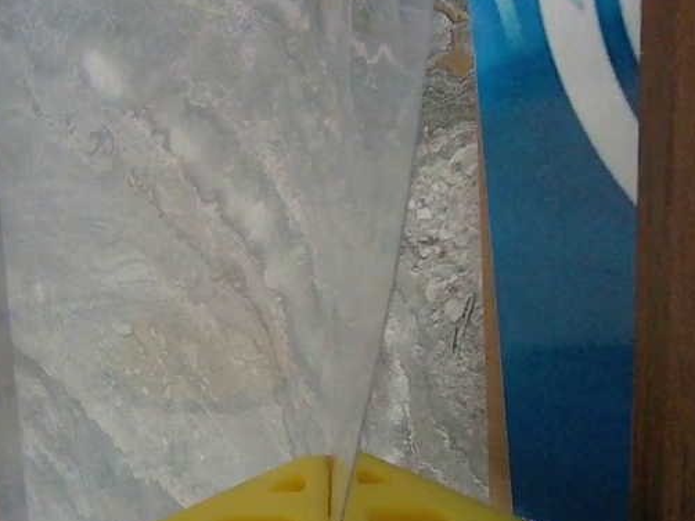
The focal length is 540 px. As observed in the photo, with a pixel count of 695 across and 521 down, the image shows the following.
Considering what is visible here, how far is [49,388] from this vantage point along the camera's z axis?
0.244 metres

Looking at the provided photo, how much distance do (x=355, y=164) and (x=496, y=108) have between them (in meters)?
0.033

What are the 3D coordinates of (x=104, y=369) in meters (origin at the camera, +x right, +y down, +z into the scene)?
(-0.094, 0.042, 0.203)

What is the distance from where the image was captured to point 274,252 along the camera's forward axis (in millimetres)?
133

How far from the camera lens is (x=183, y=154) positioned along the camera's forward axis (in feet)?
0.514

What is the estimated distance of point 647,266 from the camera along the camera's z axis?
0.251 ft

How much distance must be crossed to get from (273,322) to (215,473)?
2.25 inches

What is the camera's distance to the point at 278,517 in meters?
0.069

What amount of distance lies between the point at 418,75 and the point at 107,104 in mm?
129

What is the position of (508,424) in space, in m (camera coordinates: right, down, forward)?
(0.028, 0.029, 0.094)

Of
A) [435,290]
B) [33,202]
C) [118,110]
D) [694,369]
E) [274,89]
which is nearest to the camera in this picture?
[694,369]

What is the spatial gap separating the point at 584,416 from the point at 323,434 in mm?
62

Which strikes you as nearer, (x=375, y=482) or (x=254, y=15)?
(x=375, y=482)

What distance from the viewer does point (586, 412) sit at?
0.085 meters

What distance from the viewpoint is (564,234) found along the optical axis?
85 mm

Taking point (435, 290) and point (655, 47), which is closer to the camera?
point (655, 47)

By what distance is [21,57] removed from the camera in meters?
0.235
